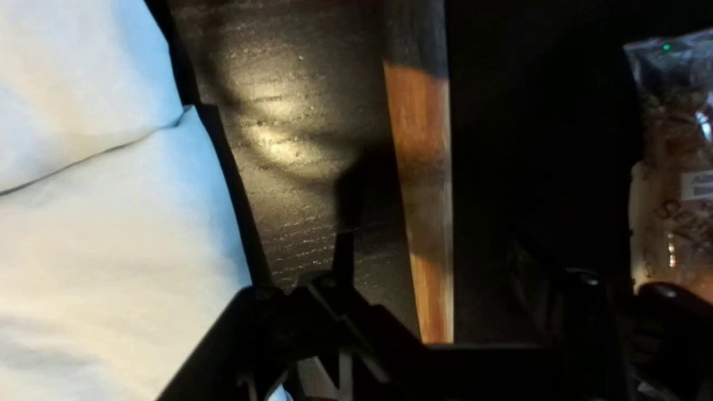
What is the depth value of the point at [638, 343]? (Unit: mm) No need to be exact. Reply in plain English.
Along the camera's viewing axis, the point at [638, 343] is 116 mm out.
Is the point at [424, 70] nearer the camera than the point at [52, 289] is? (yes/no)
Yes
I'd like the distance from the camera to the point at [368, 29]. (Unit: mm) No need to be exact. Reply in plain English.
In this image, the depth of the point at [368, 29] is roughly 143 mm.
I want to know how far the point at [161, 102] is from the camera. (Unit: mm) No need to be exact. Reply in plain English.
The point at [161, 102] lies at roughly 148 mm from the camera.
